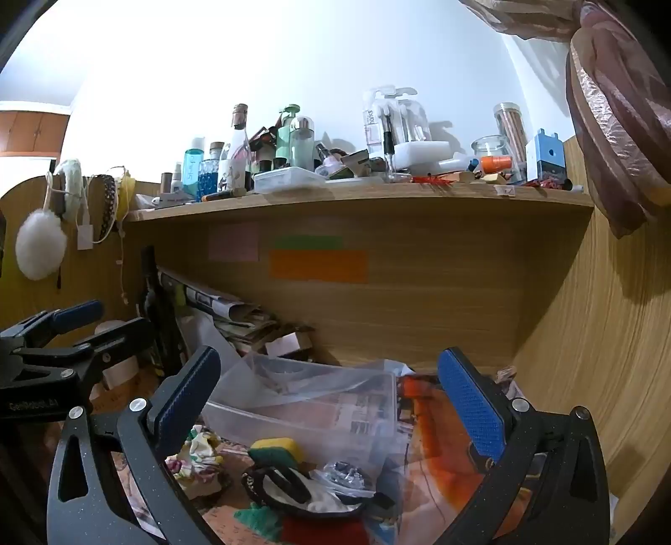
| camera-to-sponge at column 276, row 450 distance | 24.9 cm |
| depth at the bin at column 302, row 415 | 38.6 cm |
| camera-to-surface at column 268, row 277 distance | 55.7 cm |
| the sponge at column 276, row 450 to the surface at column 393, row 112 straight line | 53.9 cm |
| nearer to lens (the surface at column 231, row 268 / the surface at column 199, row 170) | The surface at column 199, row 170 |
